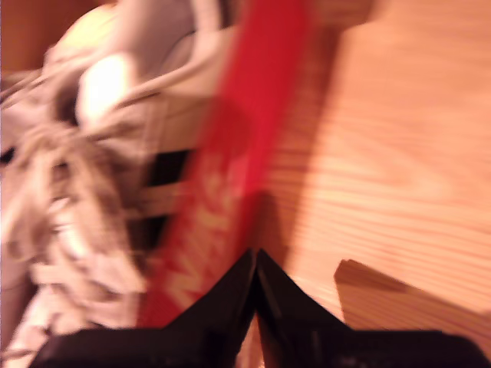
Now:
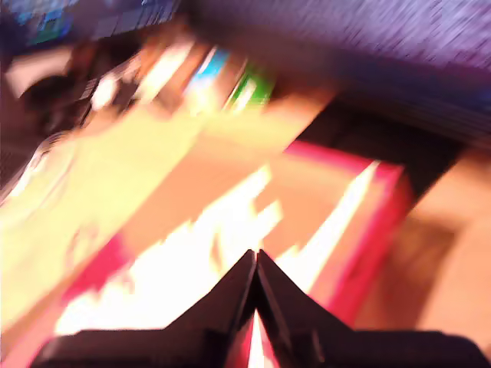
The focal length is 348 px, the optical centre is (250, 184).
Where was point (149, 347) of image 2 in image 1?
on the gripper
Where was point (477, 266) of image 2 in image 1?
[481, 16]
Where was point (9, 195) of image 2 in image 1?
out of view
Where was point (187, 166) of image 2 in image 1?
out of view
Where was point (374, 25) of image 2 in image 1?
out of view
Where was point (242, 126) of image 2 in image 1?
out of view
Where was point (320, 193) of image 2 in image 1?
out of view
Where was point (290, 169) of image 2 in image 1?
out of view
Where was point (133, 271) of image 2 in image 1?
out of view
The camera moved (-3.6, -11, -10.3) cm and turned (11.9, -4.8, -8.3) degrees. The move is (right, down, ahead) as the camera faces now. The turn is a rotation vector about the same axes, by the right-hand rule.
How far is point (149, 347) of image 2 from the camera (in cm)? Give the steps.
Match in image 1: it moves with the camera, so can't triangulate
Depth by eye: about 5.4 cm
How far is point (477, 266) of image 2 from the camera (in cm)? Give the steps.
Match in image 1: (481, 16)
Lens distortion: small
Corrected for the turn = (481, 16) rotated by (-11.9, 4.8, 8.3) degrees = (525, 126)
Disparity in y = 126 - 266 = -140 px
Pixels from centre = 126 - 184 = -58 px
Depth = (focal length * move down - pixels from centre * move ahead) / disparity = (348 * (-11) - (-58) * (-10.3)) / (-140) = (-3828 - 597.4) / (-140) = -4425.4 / (-140) = 31.6 cm
